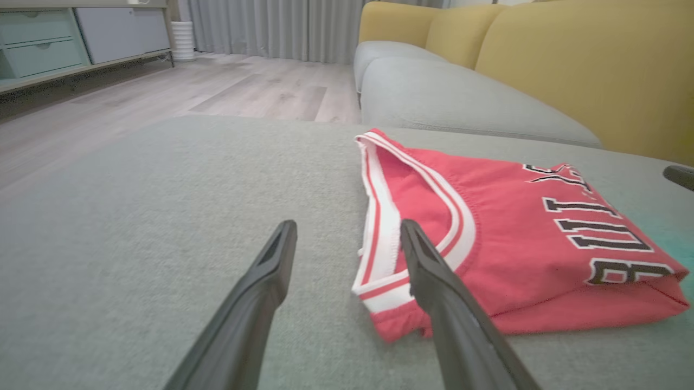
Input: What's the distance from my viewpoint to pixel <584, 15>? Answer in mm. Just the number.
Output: 793
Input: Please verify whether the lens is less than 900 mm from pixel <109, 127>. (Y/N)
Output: N
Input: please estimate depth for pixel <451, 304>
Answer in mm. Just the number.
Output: 70
